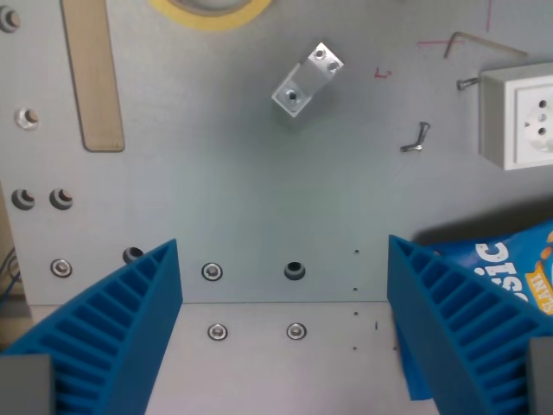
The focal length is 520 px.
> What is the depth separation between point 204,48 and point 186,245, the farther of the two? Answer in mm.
56 mm
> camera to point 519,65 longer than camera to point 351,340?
no
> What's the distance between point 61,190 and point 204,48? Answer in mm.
159 mm
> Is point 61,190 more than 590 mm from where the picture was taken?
no
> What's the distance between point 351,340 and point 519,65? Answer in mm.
256 mm
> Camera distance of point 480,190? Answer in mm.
409 mm
